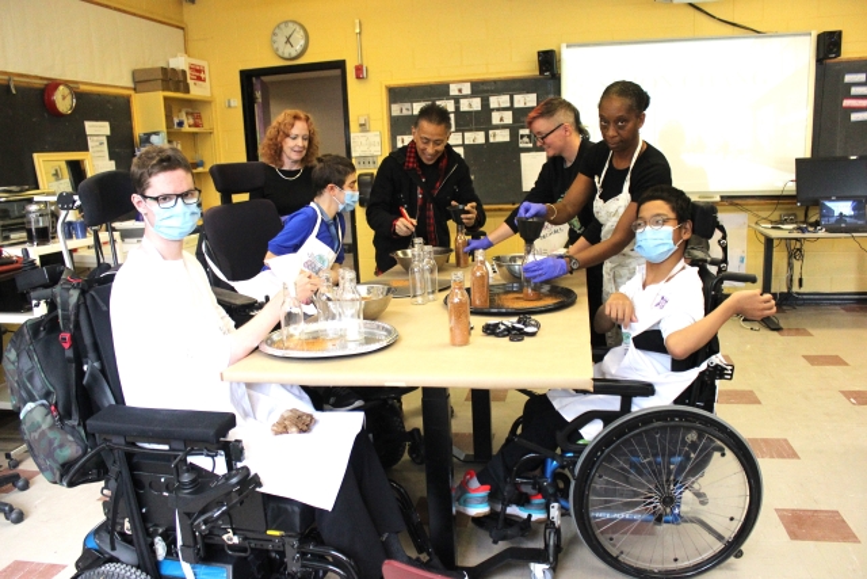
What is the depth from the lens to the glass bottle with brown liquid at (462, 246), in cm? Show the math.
Edges: (460, 224), (462, 268)
True size parallel to the image plane ≈ 19.3 cm
Size in pixels = √((462 - 460)² + (268 - 224)²) = 44 px
Focal length ≈ 670 px
Depth = focal length · true size / size in pixels = 670 · 19.3 / 44 = 293.9 cm
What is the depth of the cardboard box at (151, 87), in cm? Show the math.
Edges: (134, 87), (171, 85)
True size parallel to the image plane ≈ 29.2 cm
Size in pixels = √((171 - 134)² + (87 - 85)²) = 37 px
Depth = focal length · true size / size in pixels = 670 · 29.2 / 37 = 528.8 cm
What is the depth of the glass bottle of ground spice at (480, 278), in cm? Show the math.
Edges: (480, 249), (480, 308)
True size parallel to the image plane ≈ 18.0 cm
Size in pixels = 308 - 249 = 59 px
Depth = focal length · true size / size in pixels = 670 · 18.0 / 59 = 204.4 cm
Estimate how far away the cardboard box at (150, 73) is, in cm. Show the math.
Edges: (132, 75), (168, 72)
True size parallel to the image plane ≈ 28.4 cm
Size in pixels = √((168 - 132)² + (75 - 72)²) = 36 px
Depth = focal length · true size / size in pixels = 670 · 28.4 / 36 = 528.6 cm
